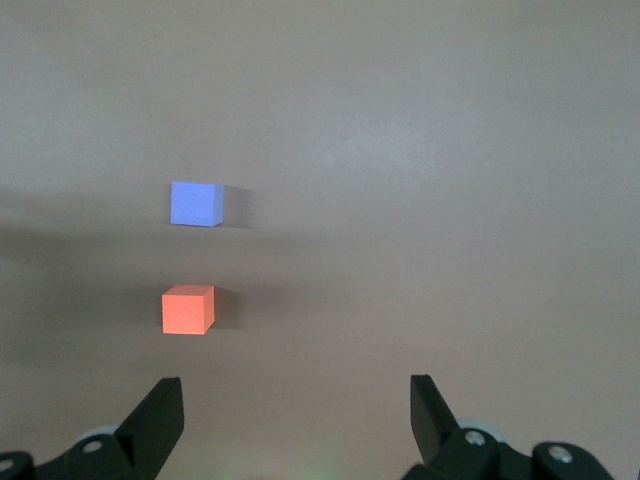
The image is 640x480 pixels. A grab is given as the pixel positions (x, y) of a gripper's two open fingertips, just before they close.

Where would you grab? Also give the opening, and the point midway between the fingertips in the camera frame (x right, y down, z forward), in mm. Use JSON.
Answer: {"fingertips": [[194, 231], [203, 174]], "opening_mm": 86, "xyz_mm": [-184, -57, 576]}

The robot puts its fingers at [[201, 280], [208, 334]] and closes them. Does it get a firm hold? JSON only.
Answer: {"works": true}

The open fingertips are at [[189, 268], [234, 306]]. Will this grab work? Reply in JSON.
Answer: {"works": false, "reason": "slips"}

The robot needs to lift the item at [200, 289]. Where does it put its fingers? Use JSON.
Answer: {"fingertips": [[173, 283], [214, 324]]}

